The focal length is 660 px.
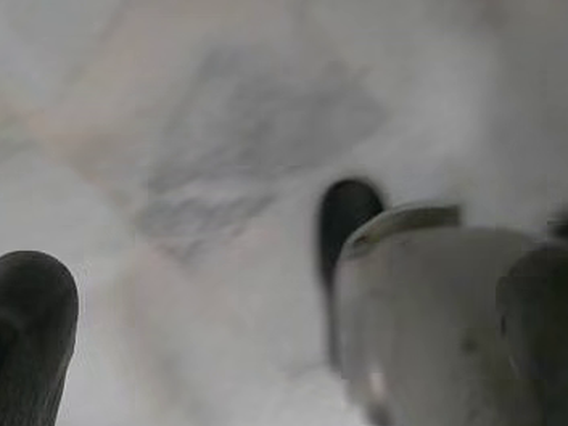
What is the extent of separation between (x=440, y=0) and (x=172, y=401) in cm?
44.5

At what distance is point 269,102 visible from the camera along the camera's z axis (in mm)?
590

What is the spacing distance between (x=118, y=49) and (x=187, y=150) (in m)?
0.110

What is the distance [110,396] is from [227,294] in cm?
15.3

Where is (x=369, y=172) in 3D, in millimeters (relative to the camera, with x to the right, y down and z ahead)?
(77, -37, 599)

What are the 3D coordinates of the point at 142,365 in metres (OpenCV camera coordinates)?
(-0.137, 0.147, 0.605)

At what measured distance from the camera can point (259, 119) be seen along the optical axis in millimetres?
591

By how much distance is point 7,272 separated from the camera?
8.5 centimetres

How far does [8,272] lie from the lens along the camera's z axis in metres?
0.085

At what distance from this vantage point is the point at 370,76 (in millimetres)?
592

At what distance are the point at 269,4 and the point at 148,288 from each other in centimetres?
28.3

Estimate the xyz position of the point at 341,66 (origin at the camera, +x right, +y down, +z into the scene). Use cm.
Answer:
(5.1, -13.1, 59.0)

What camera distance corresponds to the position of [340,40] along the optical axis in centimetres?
58.8

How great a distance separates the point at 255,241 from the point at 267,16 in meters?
0.203

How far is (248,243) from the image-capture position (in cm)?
59.9

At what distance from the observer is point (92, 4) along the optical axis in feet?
1.890

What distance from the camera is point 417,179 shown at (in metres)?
0.601

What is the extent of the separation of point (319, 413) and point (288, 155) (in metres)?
0.250
